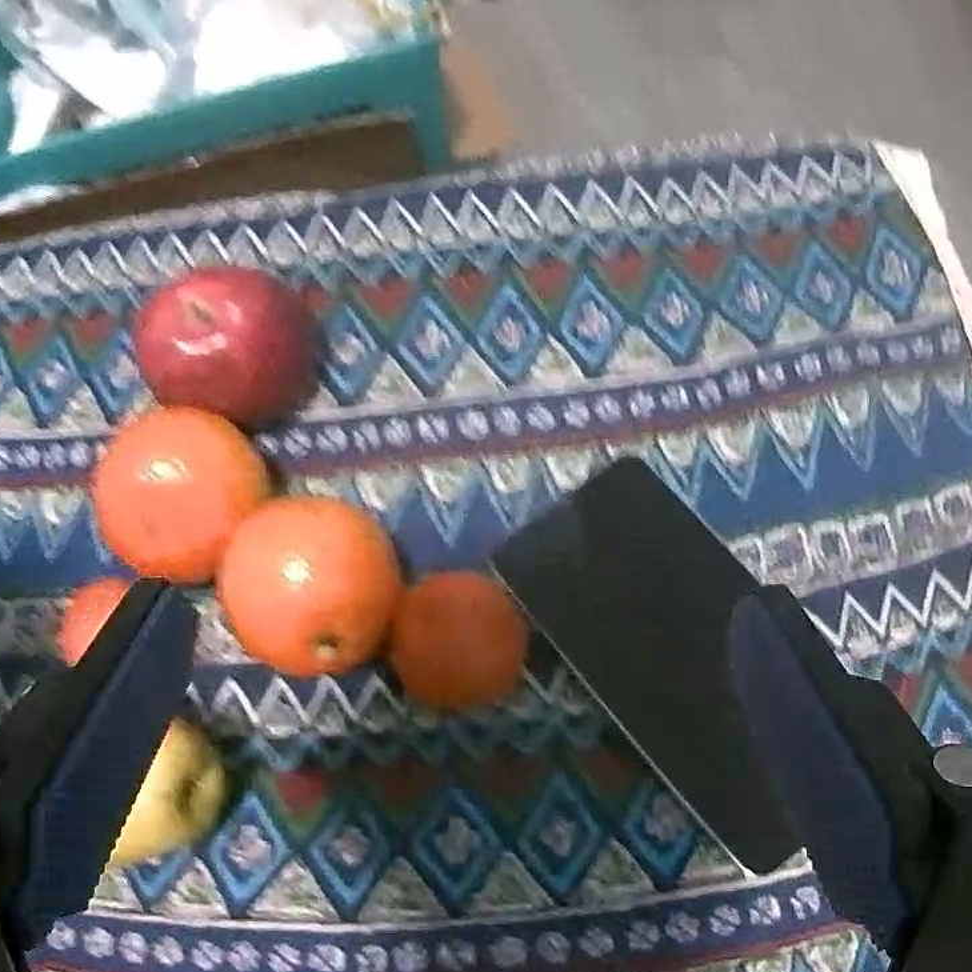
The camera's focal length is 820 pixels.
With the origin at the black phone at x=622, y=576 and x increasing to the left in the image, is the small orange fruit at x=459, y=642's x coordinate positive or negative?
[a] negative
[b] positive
[b] positive
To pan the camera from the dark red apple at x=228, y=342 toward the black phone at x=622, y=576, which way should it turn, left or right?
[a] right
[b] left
[a] right
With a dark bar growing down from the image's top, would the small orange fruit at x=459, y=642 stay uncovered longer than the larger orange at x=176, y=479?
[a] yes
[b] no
[a] yes
